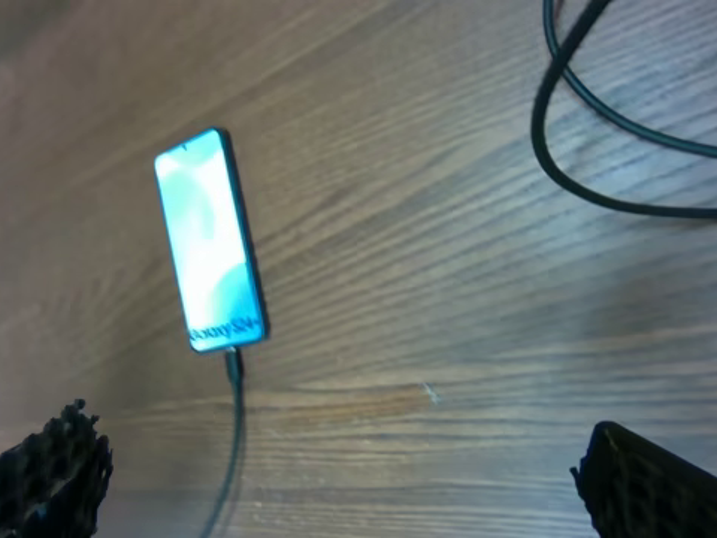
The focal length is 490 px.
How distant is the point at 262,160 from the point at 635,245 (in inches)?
9.39

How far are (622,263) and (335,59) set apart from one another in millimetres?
209

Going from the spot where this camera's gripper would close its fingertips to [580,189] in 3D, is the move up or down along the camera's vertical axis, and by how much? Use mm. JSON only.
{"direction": "up", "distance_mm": 74}

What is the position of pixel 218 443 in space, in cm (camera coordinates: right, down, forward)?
(-10.9, 13.6, 37.7)

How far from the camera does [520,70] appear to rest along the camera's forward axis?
258 millimetres

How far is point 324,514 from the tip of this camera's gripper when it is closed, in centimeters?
27.6

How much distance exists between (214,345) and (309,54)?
21.8 centimetres

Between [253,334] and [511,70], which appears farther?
[253,334]

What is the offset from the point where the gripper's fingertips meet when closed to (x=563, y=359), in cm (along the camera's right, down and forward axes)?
(10.9, 1.3, 16.1)

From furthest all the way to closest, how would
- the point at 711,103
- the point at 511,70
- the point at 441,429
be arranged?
the point at 441,429 > the point at 511,70 > the point at 711,103

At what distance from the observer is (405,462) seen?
30.3 centimetres

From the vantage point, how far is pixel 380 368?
0.31 meters

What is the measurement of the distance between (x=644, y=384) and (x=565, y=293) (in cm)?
5.7

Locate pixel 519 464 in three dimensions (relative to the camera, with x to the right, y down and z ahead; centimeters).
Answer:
(8.9, 10.8, 27.0)

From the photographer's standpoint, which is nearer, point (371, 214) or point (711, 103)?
point (711, 103)

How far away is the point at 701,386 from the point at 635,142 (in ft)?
0.39

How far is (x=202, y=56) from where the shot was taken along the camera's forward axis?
14.31 inches

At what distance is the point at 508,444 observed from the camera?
272 mm

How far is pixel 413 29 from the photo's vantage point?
285mm

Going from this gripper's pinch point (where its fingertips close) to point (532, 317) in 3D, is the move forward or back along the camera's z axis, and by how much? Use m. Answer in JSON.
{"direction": "forward", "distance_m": 0.168}

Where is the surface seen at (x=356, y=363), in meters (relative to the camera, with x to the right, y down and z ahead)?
(-0.001, 0.061, 0.315)

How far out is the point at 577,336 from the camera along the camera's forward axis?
252mm

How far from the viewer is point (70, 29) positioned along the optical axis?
17.23 inches

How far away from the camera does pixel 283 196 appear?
0.34 meters

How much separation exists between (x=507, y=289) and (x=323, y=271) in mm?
119

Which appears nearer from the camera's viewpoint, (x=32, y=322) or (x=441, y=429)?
(x=441, y=429)

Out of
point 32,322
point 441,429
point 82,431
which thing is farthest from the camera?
point 32,322
